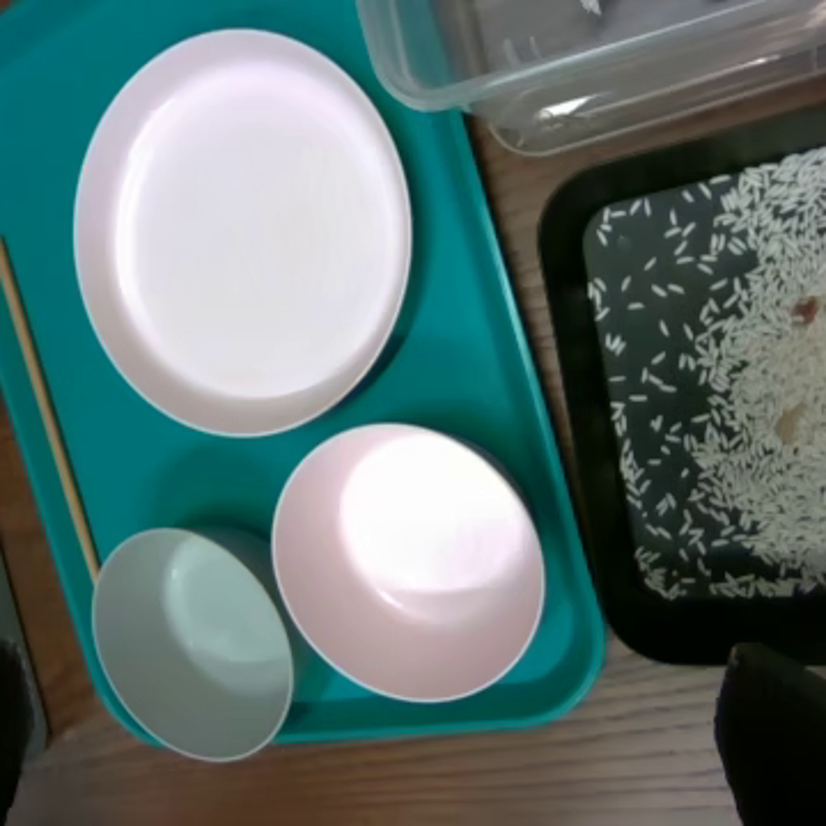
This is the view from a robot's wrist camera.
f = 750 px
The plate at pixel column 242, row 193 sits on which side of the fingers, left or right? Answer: Left
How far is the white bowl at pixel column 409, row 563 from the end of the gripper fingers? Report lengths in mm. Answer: 261mm
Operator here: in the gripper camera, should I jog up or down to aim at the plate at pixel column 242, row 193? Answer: Up
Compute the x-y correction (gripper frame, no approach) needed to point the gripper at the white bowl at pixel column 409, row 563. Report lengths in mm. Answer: Right: 17mm / down: 141mm
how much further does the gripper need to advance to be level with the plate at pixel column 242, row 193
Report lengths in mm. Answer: 298mm
